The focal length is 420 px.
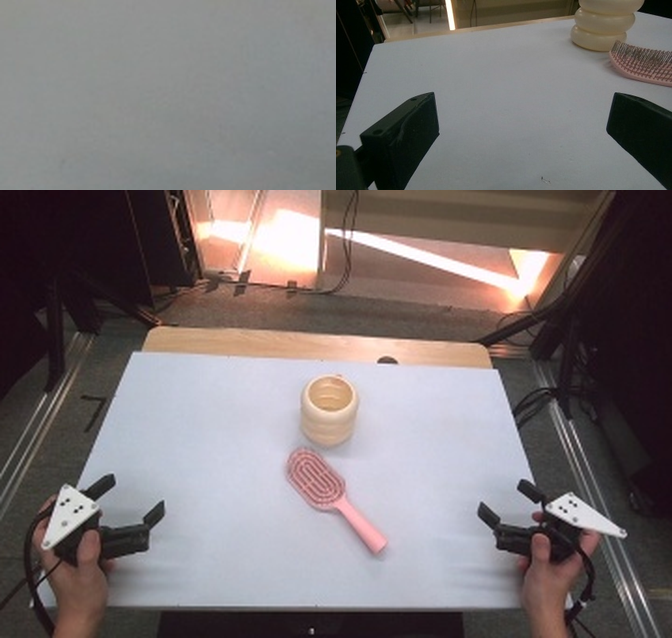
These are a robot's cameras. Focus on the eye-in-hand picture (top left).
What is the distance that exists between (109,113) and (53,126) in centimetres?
2.5

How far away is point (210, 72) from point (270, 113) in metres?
0.036

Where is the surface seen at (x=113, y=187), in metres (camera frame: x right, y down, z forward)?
(-0.021, 0.035, 0.164)

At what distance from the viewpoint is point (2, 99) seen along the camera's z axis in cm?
20.3

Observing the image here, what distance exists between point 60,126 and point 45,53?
56mm

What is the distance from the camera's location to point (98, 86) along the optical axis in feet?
0.670

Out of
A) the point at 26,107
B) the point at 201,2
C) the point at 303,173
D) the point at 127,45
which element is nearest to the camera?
the point at 303,173

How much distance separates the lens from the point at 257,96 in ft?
0.630

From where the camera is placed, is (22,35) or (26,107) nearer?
(26,107)

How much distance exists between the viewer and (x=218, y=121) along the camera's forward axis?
183 mm

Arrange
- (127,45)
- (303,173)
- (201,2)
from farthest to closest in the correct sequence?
(201,2), (127,45), (303,173)

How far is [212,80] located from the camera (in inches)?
7.91

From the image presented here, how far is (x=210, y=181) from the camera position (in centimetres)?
16.3

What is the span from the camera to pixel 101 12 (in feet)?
0.820

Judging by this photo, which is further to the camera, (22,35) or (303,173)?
(22,35)

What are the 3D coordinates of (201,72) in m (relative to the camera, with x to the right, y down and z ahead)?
(0.016, -0.011, 0.205)

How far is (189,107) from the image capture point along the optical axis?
0.190m

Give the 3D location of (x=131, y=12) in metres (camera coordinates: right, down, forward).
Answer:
(-0.022, -0.049, 0.247)

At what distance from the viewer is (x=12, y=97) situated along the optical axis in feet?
0.665

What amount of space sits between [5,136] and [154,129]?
6.6 centimetres

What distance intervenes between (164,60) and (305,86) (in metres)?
0.068
